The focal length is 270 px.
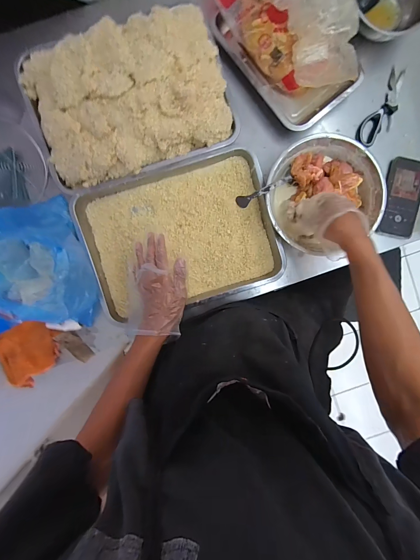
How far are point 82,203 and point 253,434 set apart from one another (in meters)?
0.525

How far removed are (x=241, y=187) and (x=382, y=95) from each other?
371 mm

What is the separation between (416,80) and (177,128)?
54.3cm

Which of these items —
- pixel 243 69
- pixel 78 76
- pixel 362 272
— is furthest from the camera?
pixel 243 69

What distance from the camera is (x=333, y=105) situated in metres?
0.544

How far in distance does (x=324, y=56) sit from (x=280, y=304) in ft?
1.536

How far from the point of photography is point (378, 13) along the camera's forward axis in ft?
1.890

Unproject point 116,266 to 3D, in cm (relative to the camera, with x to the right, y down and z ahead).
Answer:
(-19.7, -2.9, 56.5)

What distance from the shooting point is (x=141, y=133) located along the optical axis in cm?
48.0

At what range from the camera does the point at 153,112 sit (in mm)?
468

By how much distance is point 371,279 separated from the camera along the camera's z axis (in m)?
0.385

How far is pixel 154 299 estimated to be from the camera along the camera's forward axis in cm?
46.8

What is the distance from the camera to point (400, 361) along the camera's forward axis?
13.92 inches

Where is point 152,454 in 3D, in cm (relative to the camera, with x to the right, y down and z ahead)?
(-4.6, 14.2, 22.0)

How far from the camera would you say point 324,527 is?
16.3cm

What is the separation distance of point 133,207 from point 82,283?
0.196 m

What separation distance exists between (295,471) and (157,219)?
491 millimetres

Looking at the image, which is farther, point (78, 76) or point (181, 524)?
point (78, 76)

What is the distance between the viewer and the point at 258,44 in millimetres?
516

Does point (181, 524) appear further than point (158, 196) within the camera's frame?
No

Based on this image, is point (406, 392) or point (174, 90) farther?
point (174, 90)

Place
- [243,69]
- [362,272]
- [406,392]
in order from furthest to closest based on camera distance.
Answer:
[243,69], [362,272], [406,392]

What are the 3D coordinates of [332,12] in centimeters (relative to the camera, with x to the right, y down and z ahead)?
(20.8, -45.6, 43.8)
